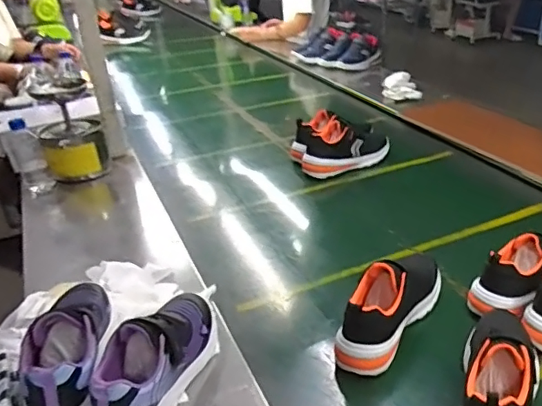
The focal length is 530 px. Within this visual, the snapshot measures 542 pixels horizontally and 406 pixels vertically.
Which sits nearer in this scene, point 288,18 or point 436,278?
point 436,278

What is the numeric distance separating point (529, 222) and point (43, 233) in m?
1.078

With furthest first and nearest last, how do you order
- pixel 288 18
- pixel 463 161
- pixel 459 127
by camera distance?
1. pixel 288 18
2. pixel 459 127
3. pixel 463 161

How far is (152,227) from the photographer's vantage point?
4.567 feet

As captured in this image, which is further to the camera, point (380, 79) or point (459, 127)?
point (380, 79)

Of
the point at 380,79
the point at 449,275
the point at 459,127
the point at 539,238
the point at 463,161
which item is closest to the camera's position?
the point at 539,238

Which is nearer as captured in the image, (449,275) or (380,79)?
(449,275)

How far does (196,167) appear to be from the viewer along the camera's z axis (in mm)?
1474

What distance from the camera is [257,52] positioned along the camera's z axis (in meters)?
2.817

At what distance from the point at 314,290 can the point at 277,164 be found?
56.0 cm

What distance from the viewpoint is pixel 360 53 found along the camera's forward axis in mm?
2085

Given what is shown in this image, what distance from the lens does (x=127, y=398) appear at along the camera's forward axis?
0.596 meters

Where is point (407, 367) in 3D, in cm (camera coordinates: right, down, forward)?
(20.3, 24.5, 75.2)

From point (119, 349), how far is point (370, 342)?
318 millimetres

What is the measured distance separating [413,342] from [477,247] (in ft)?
0.914

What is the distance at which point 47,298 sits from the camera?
0.896 metres

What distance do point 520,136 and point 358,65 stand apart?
0.855 meters

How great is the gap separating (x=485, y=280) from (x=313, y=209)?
23.79 inches

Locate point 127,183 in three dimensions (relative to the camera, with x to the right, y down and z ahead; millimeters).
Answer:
(-345, -44, 1391)

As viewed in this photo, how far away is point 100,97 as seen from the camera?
141.1 centimetres

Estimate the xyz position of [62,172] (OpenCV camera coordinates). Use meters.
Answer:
(-0.469, -0.066, 1.324)

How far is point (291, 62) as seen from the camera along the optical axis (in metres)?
2.589

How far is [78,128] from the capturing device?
4.437 ft
